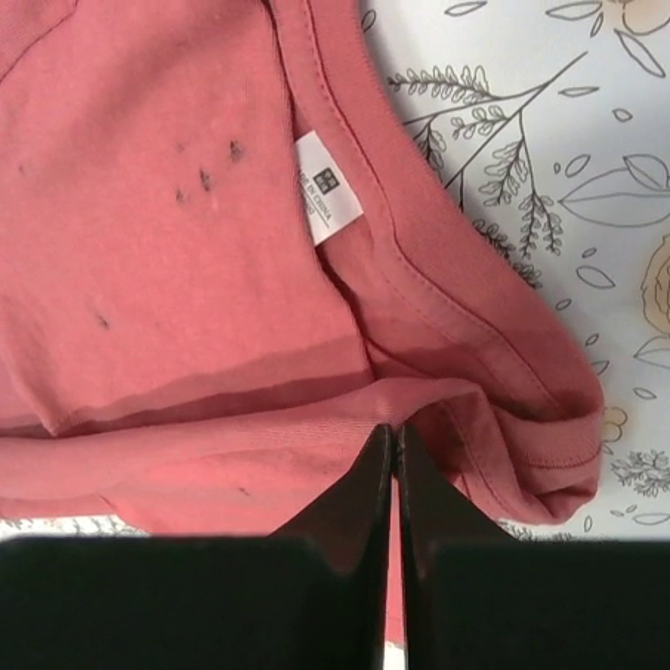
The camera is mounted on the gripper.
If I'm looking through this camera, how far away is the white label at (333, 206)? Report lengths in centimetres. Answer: 15.6 centimetres
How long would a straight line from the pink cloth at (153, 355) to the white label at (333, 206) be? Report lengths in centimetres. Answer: 11.3 centimetres
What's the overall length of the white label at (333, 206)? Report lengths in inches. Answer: 1.0 inches
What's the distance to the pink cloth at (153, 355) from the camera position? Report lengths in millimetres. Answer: 227 millimetres
